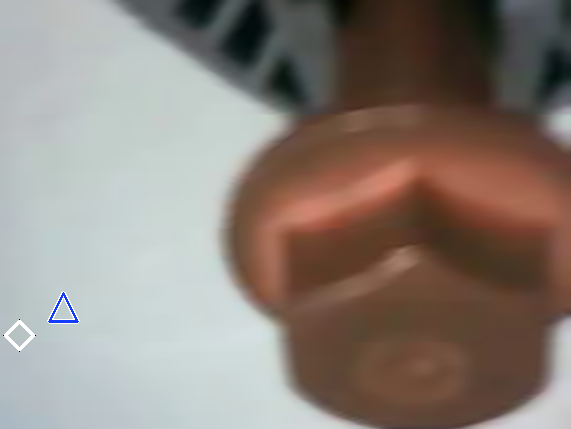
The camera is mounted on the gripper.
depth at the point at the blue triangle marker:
306 millimeters
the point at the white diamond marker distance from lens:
302 millimeters
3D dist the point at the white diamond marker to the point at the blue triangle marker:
20 millimeters
